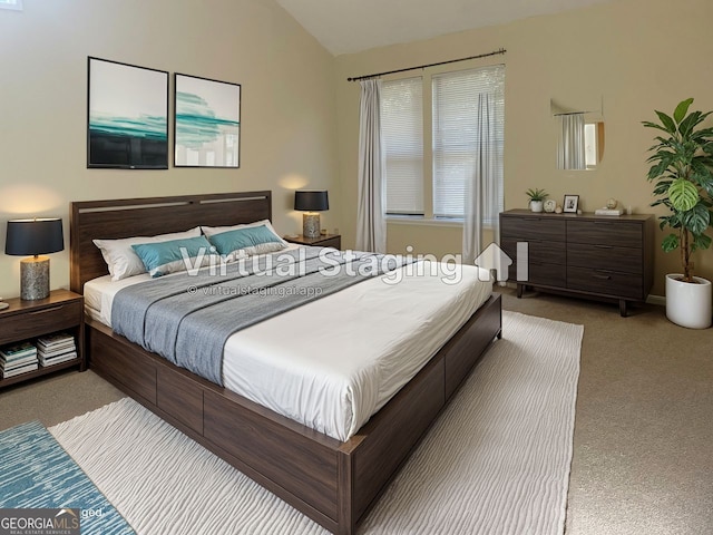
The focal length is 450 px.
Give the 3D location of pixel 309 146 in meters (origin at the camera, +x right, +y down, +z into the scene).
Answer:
(-0.57, -1.46, 5.40)

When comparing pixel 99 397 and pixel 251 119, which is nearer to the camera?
pixel 99 397

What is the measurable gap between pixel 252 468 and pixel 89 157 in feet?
8.95

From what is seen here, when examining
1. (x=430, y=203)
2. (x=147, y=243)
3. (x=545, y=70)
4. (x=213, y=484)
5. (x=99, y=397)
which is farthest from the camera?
(x=430, y=203)

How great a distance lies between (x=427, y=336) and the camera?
90.1 inches

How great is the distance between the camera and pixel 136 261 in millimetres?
3318

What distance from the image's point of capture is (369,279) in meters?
3.17

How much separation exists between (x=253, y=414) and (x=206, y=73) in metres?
3.43

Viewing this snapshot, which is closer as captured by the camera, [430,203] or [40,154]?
[40,154]

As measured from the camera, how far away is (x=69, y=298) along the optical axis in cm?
303

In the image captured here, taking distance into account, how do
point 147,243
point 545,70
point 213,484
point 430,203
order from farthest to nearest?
point 430,203 > point 545,70 > point 147,243 > point 213,484

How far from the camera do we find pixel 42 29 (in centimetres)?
308

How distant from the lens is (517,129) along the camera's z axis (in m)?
4.68

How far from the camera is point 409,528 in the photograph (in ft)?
5.65

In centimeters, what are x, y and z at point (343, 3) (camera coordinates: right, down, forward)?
(-14, -280, 475)

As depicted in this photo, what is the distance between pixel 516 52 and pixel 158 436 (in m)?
4.63

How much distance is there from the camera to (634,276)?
391 cm

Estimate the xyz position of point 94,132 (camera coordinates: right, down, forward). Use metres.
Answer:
(-1.99, -1.03, 3.40)

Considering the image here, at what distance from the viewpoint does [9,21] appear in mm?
2930

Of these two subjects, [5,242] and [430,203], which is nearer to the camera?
[5,242]

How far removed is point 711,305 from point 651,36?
239 centimetres

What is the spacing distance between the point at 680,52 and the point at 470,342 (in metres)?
3.25

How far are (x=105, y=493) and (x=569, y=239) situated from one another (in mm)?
4028
